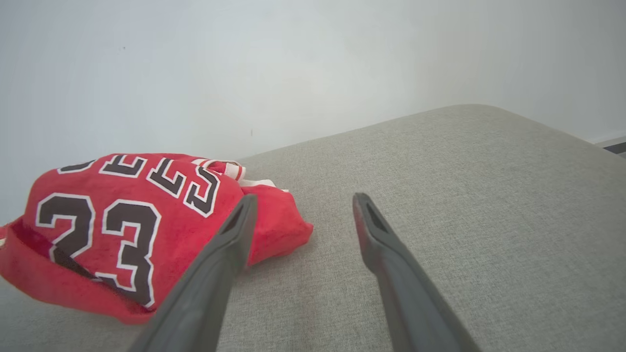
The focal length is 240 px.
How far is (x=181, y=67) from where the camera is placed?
0.50 m

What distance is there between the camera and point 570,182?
0.679ft

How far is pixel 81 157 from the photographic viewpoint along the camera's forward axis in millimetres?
593

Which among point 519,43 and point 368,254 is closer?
point 368,254

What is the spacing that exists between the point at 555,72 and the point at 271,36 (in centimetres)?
66.0

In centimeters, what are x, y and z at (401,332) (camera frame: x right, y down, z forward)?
(2.3, 3.6, 6.2)

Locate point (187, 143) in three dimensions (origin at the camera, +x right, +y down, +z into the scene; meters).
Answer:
(-0.316, -0.128, 0.592)

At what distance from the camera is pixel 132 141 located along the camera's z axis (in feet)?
1.91

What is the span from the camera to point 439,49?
1.660 feet

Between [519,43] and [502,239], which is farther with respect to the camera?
[519,43]

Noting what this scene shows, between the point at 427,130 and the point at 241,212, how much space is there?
34.0 centimetres

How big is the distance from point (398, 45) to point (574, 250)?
49.4 cm

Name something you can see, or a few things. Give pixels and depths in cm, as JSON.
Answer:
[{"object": "garment", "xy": [122, 220], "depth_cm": 17.0}]

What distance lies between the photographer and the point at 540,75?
0.53m

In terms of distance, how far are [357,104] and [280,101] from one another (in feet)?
0.59

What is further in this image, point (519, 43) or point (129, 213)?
point (519, 43)

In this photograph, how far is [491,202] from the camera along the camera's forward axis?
8.18 inches

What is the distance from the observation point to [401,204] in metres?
0.23
